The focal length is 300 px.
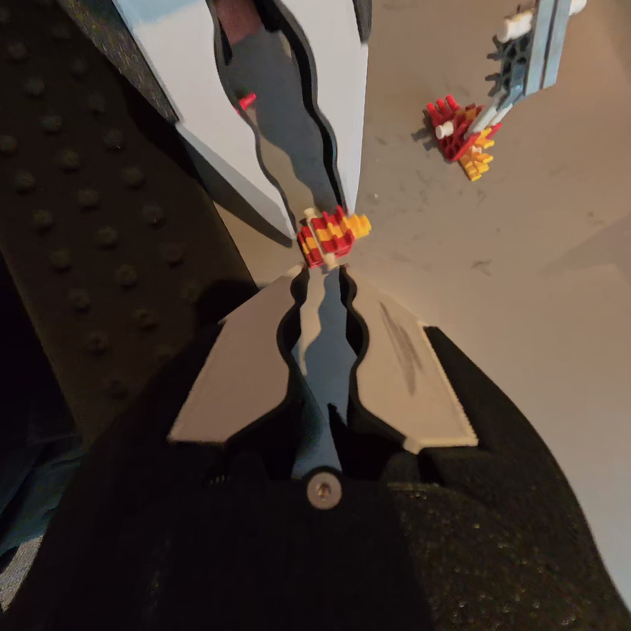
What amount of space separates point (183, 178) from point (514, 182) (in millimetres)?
184

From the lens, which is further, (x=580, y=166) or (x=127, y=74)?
(x=580, y=166)

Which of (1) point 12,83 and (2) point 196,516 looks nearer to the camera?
(2) point 196,516

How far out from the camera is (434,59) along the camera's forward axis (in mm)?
172

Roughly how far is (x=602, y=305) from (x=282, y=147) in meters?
0.202

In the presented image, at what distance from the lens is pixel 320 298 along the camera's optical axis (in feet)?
0.534

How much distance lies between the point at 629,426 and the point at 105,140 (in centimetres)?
30.8

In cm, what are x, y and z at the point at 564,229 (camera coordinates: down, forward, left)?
(-5.0, 16.5, -14.4)

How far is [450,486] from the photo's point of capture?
5.7 centimetres

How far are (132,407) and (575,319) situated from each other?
0.682 ft

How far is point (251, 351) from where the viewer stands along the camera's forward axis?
3.42 inches

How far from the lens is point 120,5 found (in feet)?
0.274

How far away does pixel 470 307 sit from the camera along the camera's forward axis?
0.162 meters

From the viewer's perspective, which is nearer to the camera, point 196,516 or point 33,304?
point 196,516

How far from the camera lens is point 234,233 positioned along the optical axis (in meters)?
0.165

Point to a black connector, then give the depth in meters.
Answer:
(526, 54), 0.105 meters

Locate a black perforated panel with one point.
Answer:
(66,174)

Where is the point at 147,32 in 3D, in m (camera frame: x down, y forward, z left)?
(-0.086, 0.088, 0.050)

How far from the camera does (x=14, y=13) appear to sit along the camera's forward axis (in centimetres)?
15.1
